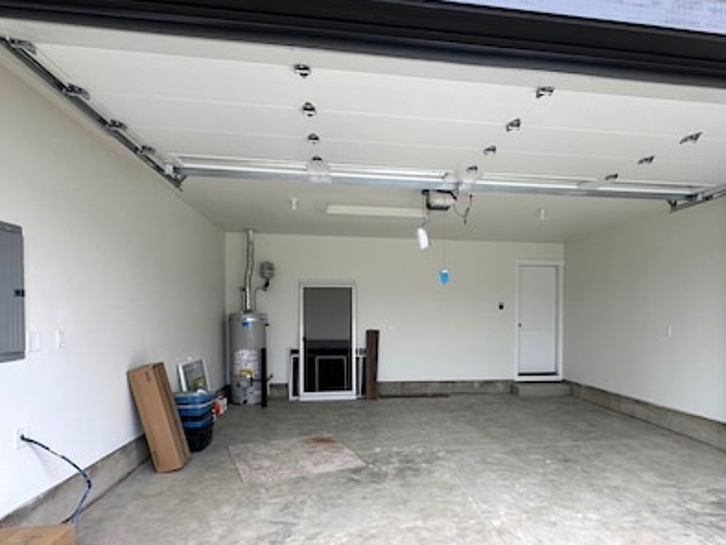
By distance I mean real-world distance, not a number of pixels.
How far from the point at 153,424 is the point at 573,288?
6362mm

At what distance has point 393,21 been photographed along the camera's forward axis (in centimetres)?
154

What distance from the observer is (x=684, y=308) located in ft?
17.0

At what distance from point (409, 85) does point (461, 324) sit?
19.2ft

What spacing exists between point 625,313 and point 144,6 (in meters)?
6.41

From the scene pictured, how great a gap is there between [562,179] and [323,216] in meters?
3.07

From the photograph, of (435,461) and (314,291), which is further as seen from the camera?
(314,291)

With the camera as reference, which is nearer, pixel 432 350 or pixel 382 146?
pixel 382 146

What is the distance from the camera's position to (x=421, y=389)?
7958 mm

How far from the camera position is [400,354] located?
26.2ft

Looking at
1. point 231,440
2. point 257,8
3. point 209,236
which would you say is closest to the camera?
point 257,8

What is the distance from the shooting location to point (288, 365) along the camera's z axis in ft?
25.9

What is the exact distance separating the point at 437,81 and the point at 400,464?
309 cm

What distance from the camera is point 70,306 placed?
3477 millimetres

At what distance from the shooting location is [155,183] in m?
5.03

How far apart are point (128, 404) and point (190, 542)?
171 cm

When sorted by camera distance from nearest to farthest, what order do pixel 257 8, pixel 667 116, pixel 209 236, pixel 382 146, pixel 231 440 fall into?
pixel 257 8 → pixel 667 116 → pixel 382 146 → pixel 231 440 → pixel 209 236

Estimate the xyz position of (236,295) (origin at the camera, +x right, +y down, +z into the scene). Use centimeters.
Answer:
(-187, 40, 796)

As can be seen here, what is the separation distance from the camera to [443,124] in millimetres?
3234

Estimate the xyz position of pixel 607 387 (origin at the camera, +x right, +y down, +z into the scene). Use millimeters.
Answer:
(3482, 1640, 6640)

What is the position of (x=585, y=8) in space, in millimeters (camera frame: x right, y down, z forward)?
(653, -757, 1497)

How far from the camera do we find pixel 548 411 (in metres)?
6.52

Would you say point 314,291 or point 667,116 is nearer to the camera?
point 667,116
